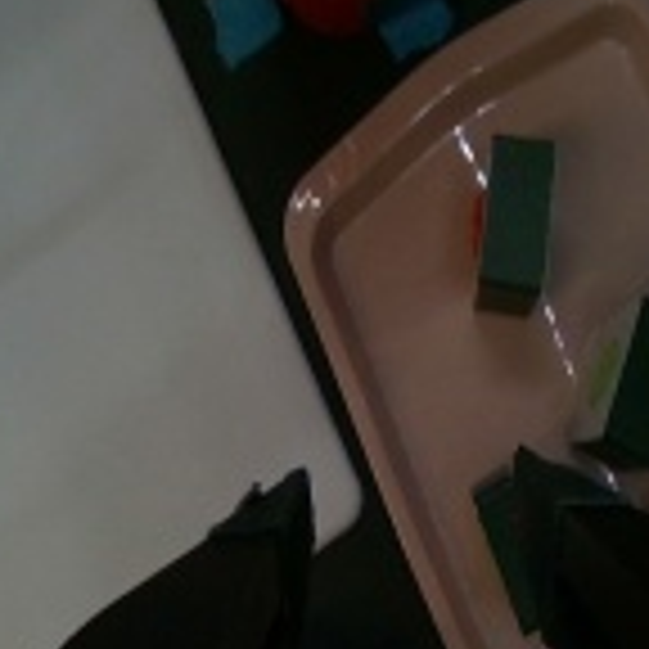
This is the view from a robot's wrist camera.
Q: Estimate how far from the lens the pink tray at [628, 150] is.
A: 25.1 cm
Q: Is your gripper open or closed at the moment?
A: It's open, with a wide gap between the two fingers.
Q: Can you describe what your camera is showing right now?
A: A glossy pinkish tray holding dark green blocks sits on a dark surface, beside a large, flat white object with a rounded corner. Dark gripper fingers reach in from the bottom of the view, and some blue and red items are partly visible at the top. The lighting is dim.
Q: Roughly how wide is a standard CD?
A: About 12 cm across.
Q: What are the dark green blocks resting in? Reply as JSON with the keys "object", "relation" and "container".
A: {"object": "dark green blocks", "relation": "in", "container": "pinkish tray"}
